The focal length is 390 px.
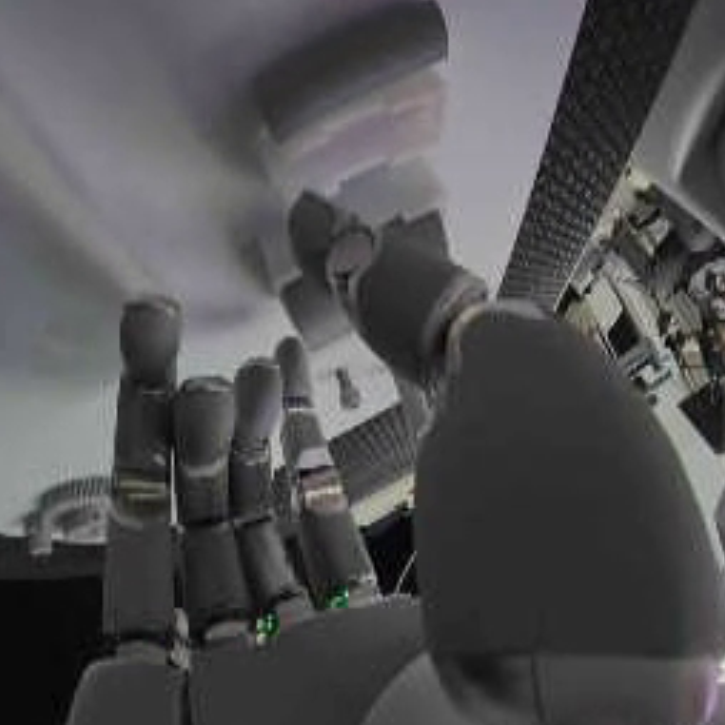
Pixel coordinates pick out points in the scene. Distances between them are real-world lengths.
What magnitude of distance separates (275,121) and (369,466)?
17.78 inches

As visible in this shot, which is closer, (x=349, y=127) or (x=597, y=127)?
(x=349, y=127)

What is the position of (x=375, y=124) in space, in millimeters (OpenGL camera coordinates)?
(3, 56, -104)

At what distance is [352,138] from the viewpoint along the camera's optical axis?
105mm

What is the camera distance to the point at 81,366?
0.134 meters

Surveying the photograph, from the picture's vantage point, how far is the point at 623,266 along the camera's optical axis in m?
1.963

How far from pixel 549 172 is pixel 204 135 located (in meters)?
0.176

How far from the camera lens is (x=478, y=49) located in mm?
107

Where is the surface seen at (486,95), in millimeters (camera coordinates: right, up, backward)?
(45, 79, -123)

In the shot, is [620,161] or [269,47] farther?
[620,161]

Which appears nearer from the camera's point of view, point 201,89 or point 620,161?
point 201,89

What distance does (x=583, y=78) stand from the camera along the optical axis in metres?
0.137

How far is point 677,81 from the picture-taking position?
20.3 cm

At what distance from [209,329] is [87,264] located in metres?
0.061

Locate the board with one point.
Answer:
(52, 38)

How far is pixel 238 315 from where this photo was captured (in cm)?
16.1

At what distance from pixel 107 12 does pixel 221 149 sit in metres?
0.045

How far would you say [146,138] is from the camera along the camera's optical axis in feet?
0.286
